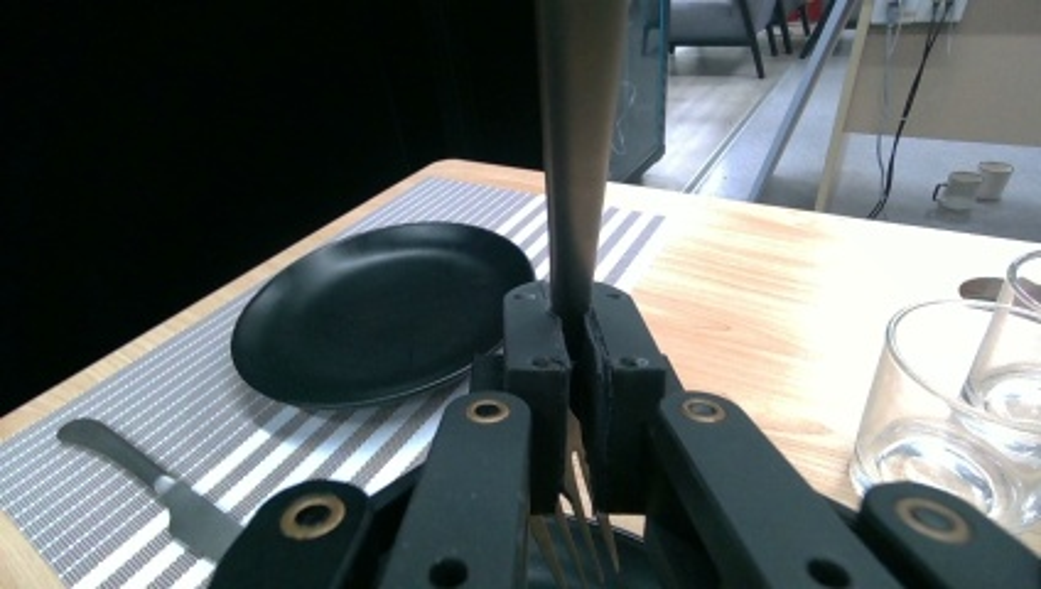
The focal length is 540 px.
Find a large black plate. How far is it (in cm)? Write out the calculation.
Position in the image: (369, 322)
Edge pixels: (232, 358), (532, 272)
Size in pixels = √((532 − 232)² + (358 − 272)²) = 312 px
Physical size ≈ 20.8 cm
Depth = focal length × physical size / size in pixels = 540 × 20.8 / 312 = 36.0 cm
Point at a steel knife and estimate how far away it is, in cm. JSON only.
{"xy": [205, 528], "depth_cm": 27.0}
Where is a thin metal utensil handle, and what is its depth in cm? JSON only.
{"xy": [597, 35], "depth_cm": 5.0}
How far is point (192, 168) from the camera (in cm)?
105.7
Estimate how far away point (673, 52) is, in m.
3.674
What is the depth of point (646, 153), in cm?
195.1
